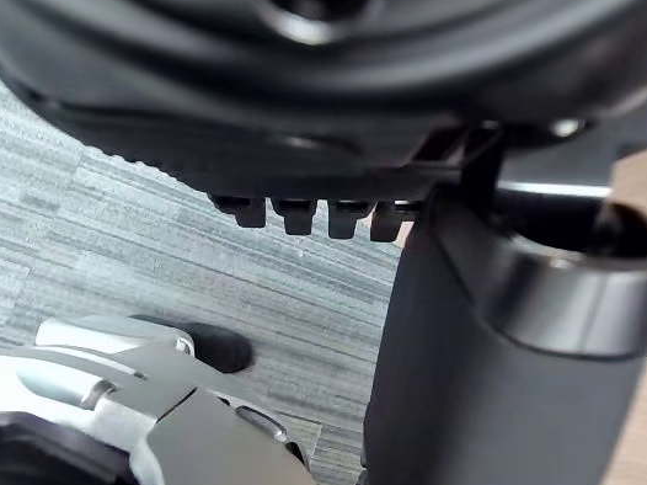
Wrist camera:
**Is pixel column 222, row 440 or pixel column 359, row 419 the nearer one? Reply in plain English.**
Pixel column 222, row 440 is closest.

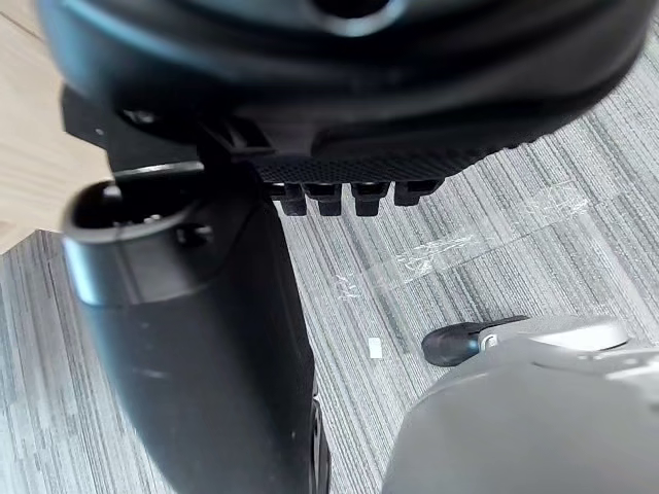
**Is pixel column 566, row 248 or pixel column 201, row 323 the nearer one? Reply in plain English.**
Pixel column 201, row 323 is closest.

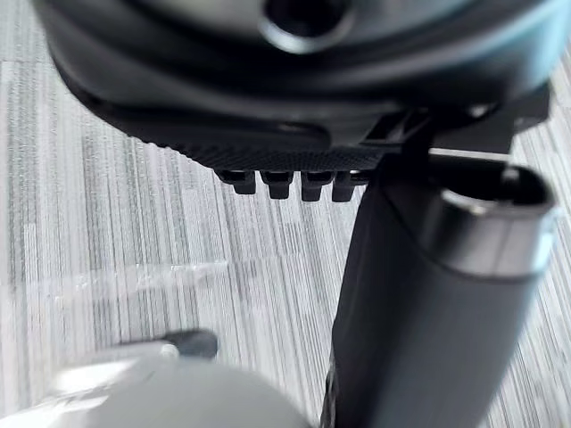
**Is pixel column 335, row 391 or pixel column 266, row 214 the nearer one? Reply in plain English.**
Pixel column 335, row 391 is closest.

